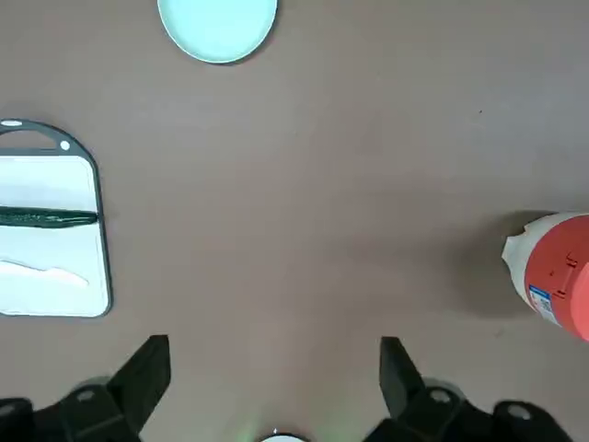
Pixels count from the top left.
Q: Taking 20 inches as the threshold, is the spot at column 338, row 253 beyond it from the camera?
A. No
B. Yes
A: B
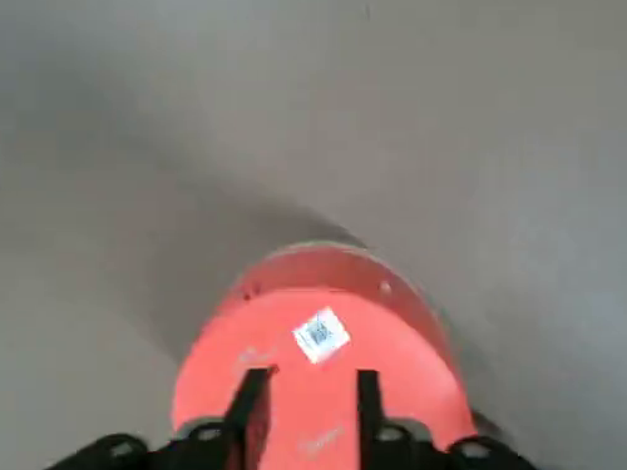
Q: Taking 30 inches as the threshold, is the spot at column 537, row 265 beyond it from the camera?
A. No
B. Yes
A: A
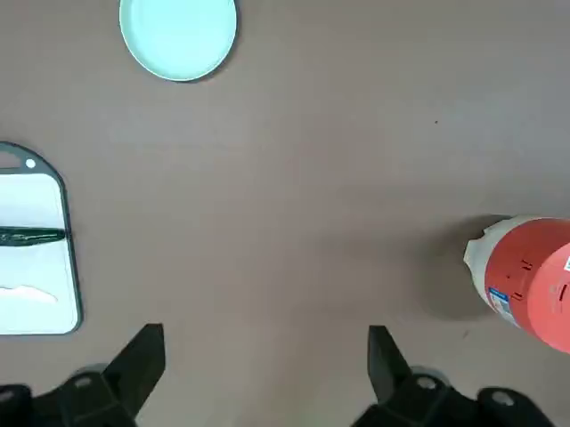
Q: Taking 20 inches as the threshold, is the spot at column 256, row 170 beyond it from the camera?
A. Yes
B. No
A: A
